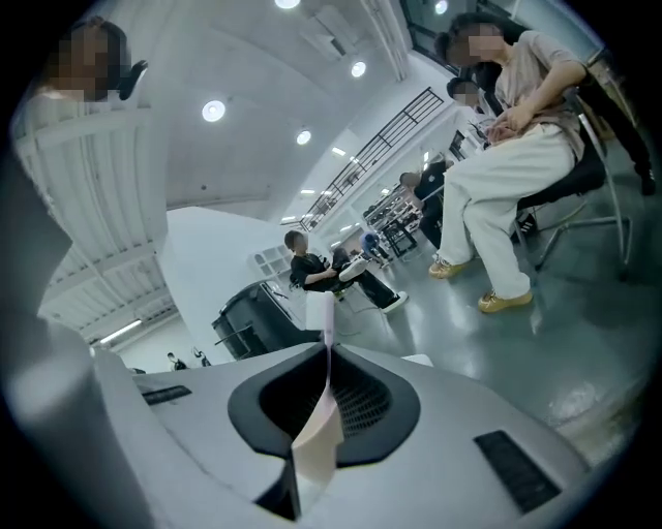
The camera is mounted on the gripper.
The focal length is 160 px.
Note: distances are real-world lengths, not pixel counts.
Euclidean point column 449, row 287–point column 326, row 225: 5.82 m.
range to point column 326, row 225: 6.45 m.
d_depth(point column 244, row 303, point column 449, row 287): 0.42 m.
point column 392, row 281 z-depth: 2.18 m.
